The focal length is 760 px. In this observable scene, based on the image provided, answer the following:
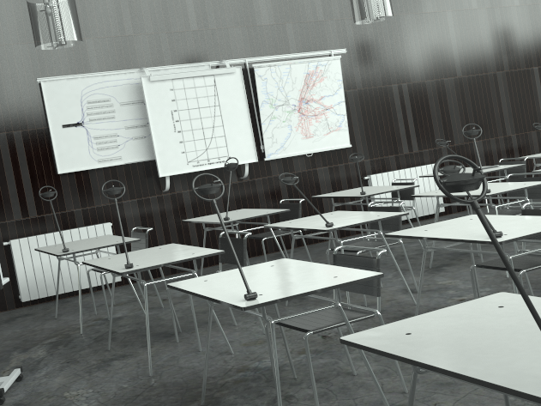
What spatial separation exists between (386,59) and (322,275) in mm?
6609

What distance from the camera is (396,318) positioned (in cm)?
521

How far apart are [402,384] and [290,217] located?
3798mm

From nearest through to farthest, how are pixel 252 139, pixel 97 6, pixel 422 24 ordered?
pixel 97 6, pixel 252 139, pixel 422 24

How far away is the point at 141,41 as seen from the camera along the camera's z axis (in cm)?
811

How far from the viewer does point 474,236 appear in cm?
404

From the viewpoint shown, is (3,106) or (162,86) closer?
(3,106)

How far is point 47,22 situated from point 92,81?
2352mm

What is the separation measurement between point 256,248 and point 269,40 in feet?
7.96

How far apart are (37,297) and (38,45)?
2.95m

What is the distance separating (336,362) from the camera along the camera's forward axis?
441cm

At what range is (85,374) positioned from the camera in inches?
189

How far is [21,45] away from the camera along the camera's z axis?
24.5 feet

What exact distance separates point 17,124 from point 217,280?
4477 millimetres

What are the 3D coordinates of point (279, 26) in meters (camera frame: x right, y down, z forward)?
(0.10, -2.08, 8.94)

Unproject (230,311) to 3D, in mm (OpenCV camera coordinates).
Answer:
(-295, 783, 5550)

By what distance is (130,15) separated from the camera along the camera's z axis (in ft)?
26.4

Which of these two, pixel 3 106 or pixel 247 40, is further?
pixel 247 40

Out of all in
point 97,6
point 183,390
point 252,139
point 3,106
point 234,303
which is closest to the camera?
point 234,303

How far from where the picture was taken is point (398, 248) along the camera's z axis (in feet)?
26.3

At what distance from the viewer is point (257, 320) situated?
5.65 metres

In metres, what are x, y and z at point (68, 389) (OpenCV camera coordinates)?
(-1.22, 1.12, 4.54)

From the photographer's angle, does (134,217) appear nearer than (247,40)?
Yes
